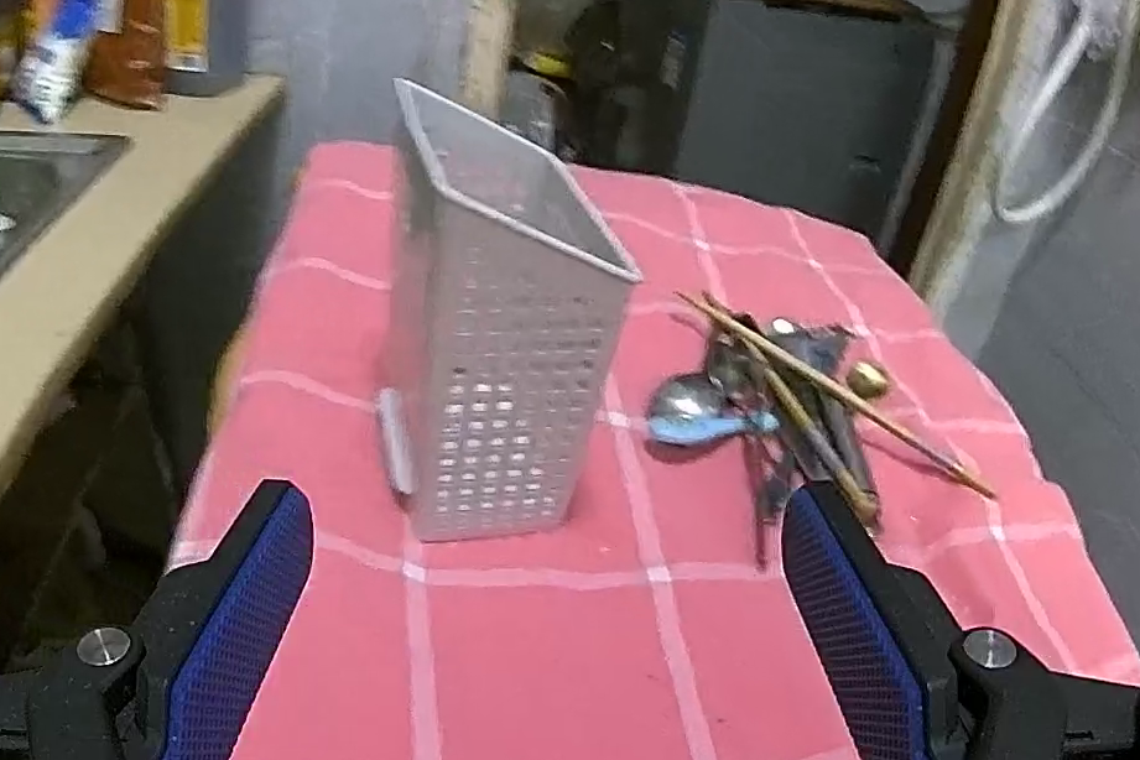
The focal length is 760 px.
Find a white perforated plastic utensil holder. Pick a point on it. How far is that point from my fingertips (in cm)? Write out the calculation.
Where the fingertips would meet: pixel (539, 491), depth ≈ 13.1 cm
White perforated plastic utensil holder: pixel (511, 281), depth ≈ 24.9 cm
Ahead = object depth - fingertip depth = 24.9 - 13.1 = 11.8 cm
Right of the fingertips ≈ -0.9 cm
Down from the fingertips ≈ -3.9 cm
Distance = √(ahead² + right² + down²) = √(11.8² + (-0.9)² + (-3.9)²) = 12.5 cm
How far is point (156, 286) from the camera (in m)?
0.93
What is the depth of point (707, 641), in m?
0.29
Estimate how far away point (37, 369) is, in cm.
34.2
